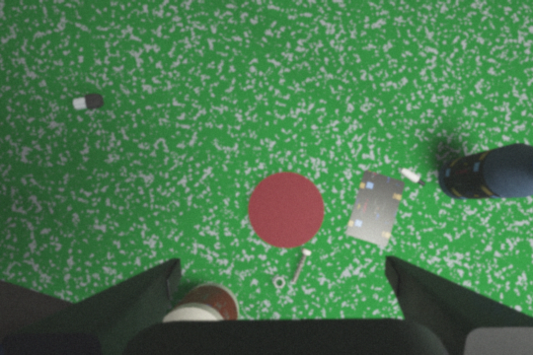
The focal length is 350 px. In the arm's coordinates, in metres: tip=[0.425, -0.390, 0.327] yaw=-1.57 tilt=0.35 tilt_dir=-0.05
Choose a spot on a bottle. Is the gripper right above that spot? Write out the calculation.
Bottle: pixel (507, 172)
Going straight down, the gripper lands at: (278, 226)
Offset right in the picture ≈ 0.210 m
Offset up in the picture ≈ 0.055 m
Picture right, in the arm's axes = (cos(yaw), sin(yaw)) = (cos(-1.57), sin(-1.57)) = (0.001, -1.000)
Picture up, in the arm's axes = (-sin(yaw), cos(yaw)) = (1.000, 0.001)
Move = offset right × picture right + offset up × picture up = 0.210 × (0.001, -1.000) + 0.055 × (1.000, 0.001) = (0.055, -0.210) m
Goal = tip + move = (0.425, -0.390) + (0.055, -0.210) = (0.480, -0.600) m
Length of the move = √(0.055² + (-0.210)²) = 0.217 m
Lined up (within 0.02 m)? 0.217 ≥ 0.02, so no
